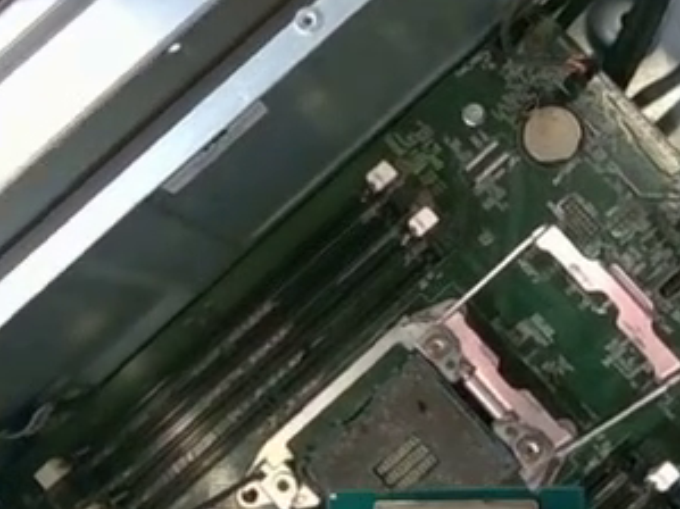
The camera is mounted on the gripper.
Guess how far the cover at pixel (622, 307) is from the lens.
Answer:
The depth of the cover at pixel (622, 307) is 30.5 cm.
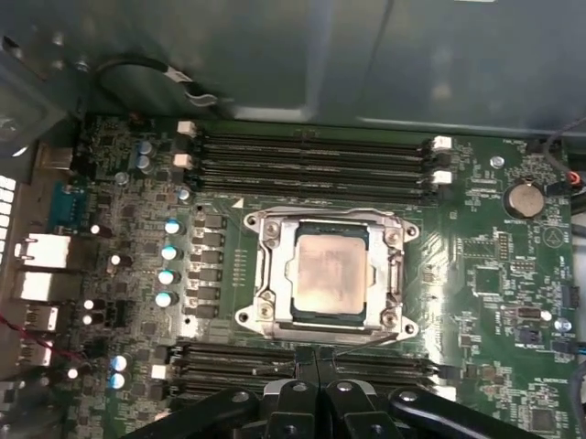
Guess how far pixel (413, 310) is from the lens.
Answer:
The depth of pixel (413, 310) is 20.7 cm.
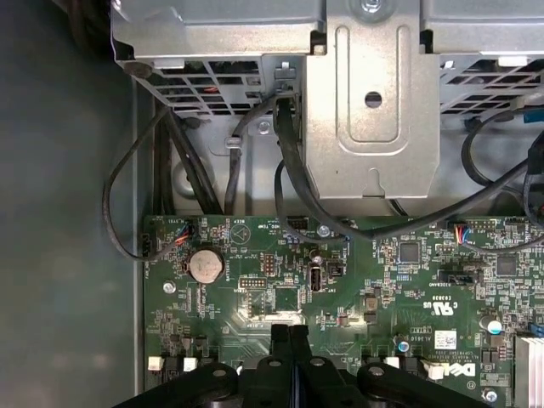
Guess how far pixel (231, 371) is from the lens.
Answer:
The depth of pixel (231, 371) is 11.1 cm.
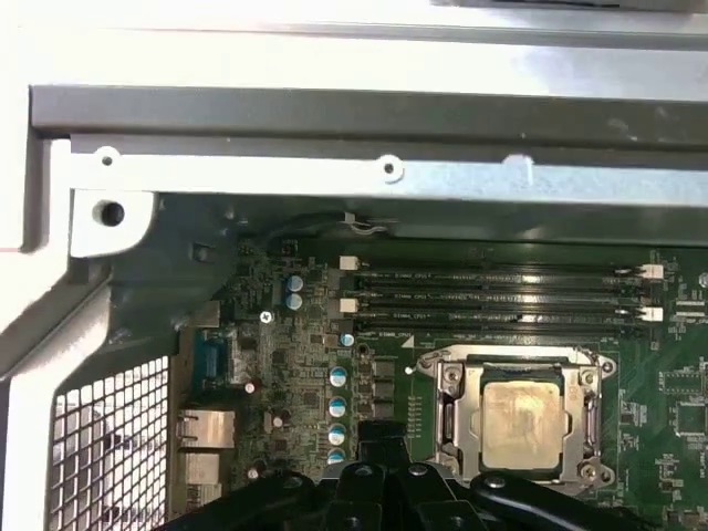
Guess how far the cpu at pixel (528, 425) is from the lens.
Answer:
The depth of the cpu at pixel (528, 425) is 21.6 cm.
